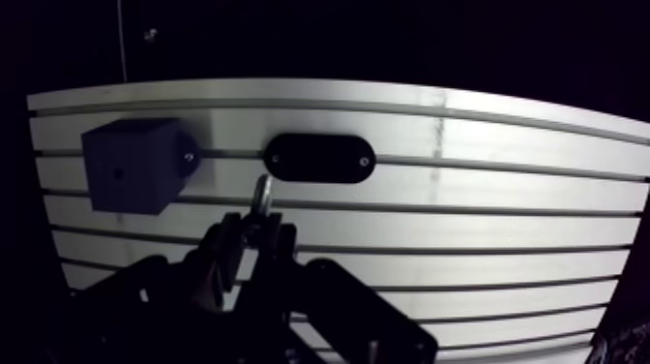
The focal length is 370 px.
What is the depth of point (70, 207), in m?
0.382
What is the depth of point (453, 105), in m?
0.333
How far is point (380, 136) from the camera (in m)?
0.346
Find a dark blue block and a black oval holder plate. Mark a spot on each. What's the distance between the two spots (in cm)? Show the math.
Dark blue block: pixel (140, 154), depth ≈ 28.3 cm
Black oval holder plate: pixel (321, 158), depth ≈ 34.3 cm
Difference across the image ≈ 15.1 cm
Depth difference = 34.3 − 28.3 = 6.0 cm
Distance = √(difference across the image² + depth difference²) = √(15.1² + 6.0²) = 16.2 cm
